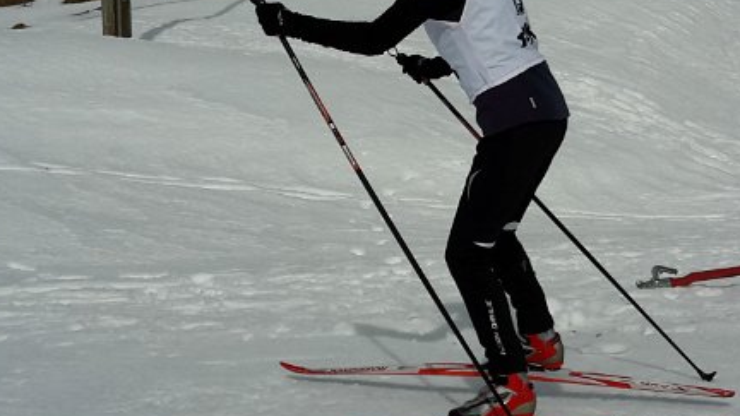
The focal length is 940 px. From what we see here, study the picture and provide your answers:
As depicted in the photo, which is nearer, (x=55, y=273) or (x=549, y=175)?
(x=55, y=273)

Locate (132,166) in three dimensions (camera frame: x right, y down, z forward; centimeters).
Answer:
(-287, -51, 1188)

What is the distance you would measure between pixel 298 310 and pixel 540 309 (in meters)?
2.52

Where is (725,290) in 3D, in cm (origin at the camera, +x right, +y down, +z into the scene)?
(274, 64, 708)

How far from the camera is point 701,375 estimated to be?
4691mm

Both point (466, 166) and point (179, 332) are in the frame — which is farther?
point (466, 166)

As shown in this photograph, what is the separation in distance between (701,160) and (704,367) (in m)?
11.6

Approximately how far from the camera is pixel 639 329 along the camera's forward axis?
237 inches

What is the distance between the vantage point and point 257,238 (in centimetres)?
959

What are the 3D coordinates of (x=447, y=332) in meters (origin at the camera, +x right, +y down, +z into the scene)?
(0.52, 0.82, 6.22)

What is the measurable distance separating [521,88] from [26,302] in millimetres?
4359

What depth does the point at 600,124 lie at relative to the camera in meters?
17.1

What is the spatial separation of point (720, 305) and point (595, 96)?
12.6 metres

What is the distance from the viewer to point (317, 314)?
6.68 meters

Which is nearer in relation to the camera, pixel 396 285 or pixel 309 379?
pixel 309 379

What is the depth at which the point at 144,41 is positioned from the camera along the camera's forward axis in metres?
18.4

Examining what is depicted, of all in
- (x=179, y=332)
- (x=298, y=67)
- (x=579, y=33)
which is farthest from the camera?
(x=579, y=33)

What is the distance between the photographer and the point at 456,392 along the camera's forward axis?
4.86m

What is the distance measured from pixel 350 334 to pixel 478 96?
2.55 meters

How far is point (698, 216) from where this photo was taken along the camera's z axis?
11.4 m

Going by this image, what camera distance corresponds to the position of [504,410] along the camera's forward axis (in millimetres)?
3906

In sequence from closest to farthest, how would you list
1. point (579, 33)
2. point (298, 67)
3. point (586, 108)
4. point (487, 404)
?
point (487, 404) → point (298, 67) → point (586, 108) → point (579, 33)

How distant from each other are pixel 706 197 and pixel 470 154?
340cm
